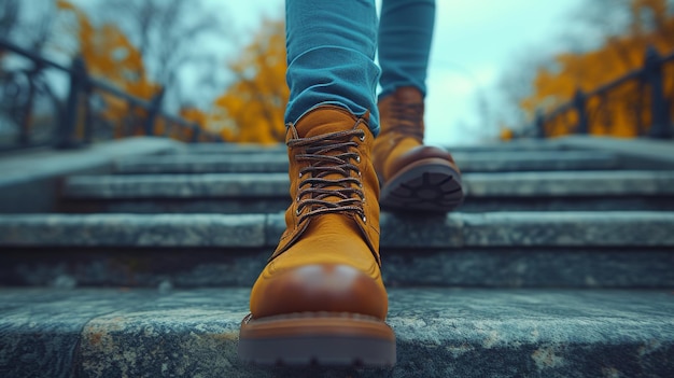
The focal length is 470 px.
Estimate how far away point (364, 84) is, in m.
0.48
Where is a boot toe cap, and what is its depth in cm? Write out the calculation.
Position in the image: (319, 292)
Opposite edges: (253, 292), (385, 292)
Size in pixels = 385 − 253 = 132 px
True size ≈ 10.0 cm
Depth = focal length × true size ÷ size in pixels = 470 × 10.0 ÷ 132 = 35.6 cm
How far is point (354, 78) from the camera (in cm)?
47.4
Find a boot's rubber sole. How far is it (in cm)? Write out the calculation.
Position in the image: (317, 340)
Opposite edges: (239, 339), (394, 341)
Size in pixels = √((394 − 239)² + (341 − 339)²) = 155 px
True size ≈ 10.9 cm
Depth = focal length × true size ÷ size in pixels = 470 × 10.9 ÷ 155 = 33.1 cm
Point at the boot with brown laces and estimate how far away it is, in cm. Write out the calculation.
Position in the image: (323, 256)
Opposite edges: (314, 362), (338, 108)
Size in pixels = √((338 − 314)² + (362 − 108)²) = 255 px
True size ≈ 20.4 cm
Depth = focal length × true size ÷ size in pixels = 470 × 20.4 ÷ 255 = 37.6 cm
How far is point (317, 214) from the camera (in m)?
0.43
